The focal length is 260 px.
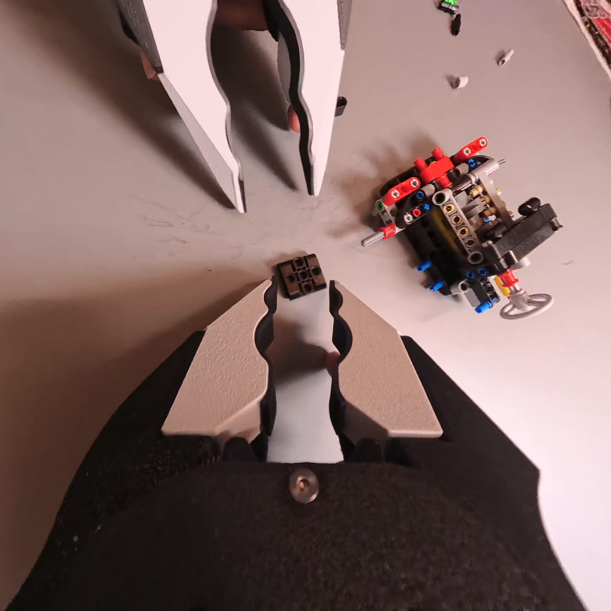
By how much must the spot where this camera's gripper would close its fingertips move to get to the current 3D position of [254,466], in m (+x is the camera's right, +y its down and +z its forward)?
(-0.010, 0.047, -0.100)

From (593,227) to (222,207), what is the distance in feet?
1.00

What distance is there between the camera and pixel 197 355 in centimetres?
8.4

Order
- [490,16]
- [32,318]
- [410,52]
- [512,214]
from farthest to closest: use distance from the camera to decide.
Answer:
[490,16] > [410,52] > [512,214] > [32,318]

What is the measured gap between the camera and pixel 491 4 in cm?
22.8

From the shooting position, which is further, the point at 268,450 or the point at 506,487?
the point at 268,450

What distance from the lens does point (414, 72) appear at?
0.654 ft

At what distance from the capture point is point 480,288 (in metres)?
0.16

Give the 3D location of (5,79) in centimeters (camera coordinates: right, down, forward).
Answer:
(-16.2, -12.2, 13.8)

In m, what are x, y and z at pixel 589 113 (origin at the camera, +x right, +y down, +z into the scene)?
(0.262, -0.178, 0.237)

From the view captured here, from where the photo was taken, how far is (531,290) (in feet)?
0.65

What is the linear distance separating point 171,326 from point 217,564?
120mm

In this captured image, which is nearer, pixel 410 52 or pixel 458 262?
pixel 458 262

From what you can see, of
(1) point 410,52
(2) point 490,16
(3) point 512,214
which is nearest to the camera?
(3) point 512,214

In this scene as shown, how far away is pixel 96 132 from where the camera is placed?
145mm

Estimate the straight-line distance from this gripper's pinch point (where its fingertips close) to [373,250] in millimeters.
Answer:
55

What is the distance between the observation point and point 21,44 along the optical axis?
14.2 cm

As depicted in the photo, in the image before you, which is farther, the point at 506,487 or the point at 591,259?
the point at 591,259

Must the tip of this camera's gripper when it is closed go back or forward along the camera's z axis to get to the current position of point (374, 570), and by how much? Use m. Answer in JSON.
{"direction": "back", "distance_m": 0.113}

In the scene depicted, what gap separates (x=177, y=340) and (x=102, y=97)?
147mm

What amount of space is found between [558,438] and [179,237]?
0.29 meters

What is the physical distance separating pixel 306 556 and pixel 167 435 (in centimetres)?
4.0

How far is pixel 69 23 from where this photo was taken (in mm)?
149

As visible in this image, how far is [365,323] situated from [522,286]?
0.566 feet

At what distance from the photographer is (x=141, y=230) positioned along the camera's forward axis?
0.14 metres

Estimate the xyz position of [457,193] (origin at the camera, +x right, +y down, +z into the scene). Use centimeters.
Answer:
(9.5, -7.1, 16.1)

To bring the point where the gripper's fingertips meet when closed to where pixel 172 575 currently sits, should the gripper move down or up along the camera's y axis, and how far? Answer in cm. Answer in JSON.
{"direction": "down", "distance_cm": 5.6}
